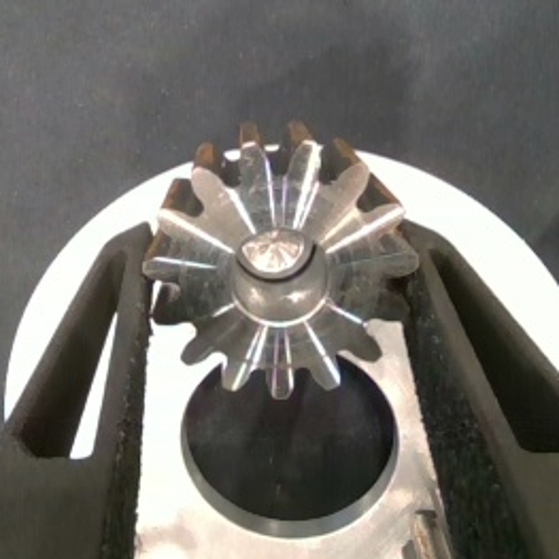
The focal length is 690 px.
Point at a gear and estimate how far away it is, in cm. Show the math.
Location: (275, 262)
Endpoints: (159, 212), (397, 312)
Size in pixels = √((397 − 159)² + (312 − 212)²) = 258 px
Physical size ≈ 4.1 cm
Distance = focal length × physical size / size in pixels = 690 × 4.1 / 258 = 11.0 cm
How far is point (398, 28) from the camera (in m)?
0.144
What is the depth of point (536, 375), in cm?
8.7
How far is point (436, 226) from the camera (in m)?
0.145
